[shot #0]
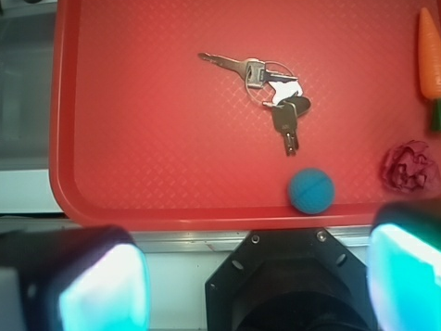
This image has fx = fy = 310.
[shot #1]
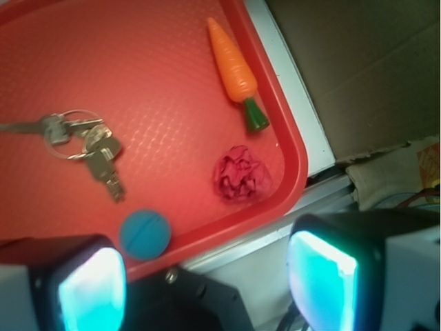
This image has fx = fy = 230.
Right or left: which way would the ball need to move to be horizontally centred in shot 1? Right.
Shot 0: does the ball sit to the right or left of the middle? Right.
